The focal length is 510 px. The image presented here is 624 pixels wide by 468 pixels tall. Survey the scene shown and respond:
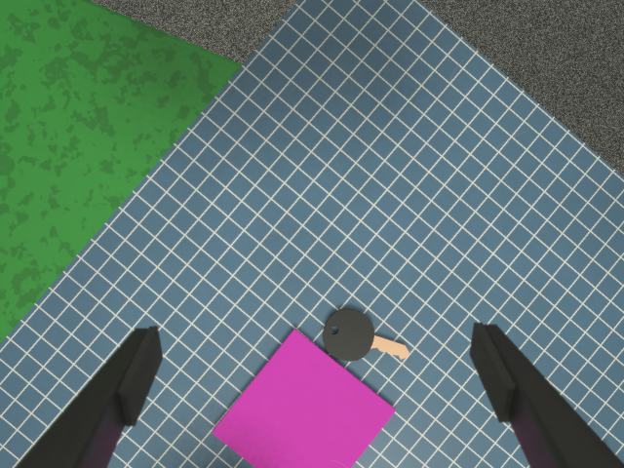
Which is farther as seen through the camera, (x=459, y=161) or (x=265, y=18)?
(x=265, y=18)

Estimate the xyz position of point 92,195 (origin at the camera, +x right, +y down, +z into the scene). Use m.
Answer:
(-0.108, -0.019, 0.250)

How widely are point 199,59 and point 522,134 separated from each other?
16.7 centimetres

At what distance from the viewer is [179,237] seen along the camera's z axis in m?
0.252

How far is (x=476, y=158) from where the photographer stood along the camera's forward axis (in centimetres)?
25.8

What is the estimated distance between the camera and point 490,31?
1.181m

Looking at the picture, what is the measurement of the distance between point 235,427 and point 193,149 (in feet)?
0.452

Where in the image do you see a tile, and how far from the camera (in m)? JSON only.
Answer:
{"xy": [303, 411], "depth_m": 0.249}

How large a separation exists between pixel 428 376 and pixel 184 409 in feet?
0.400

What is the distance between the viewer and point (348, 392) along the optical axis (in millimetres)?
250

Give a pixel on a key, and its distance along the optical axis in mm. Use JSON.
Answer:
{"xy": [356, 336], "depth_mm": 251}

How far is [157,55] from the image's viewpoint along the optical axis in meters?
0.253

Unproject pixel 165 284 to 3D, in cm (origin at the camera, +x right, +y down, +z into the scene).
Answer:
(-7.2, 2.5, 25.1)

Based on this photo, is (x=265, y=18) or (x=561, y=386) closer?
(x=561, y=386)

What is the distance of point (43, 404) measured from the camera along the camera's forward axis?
248 mm

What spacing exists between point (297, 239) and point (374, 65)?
0.096 metres

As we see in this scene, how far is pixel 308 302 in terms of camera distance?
0.254 metres

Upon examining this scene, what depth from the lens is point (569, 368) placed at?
0.258 metres
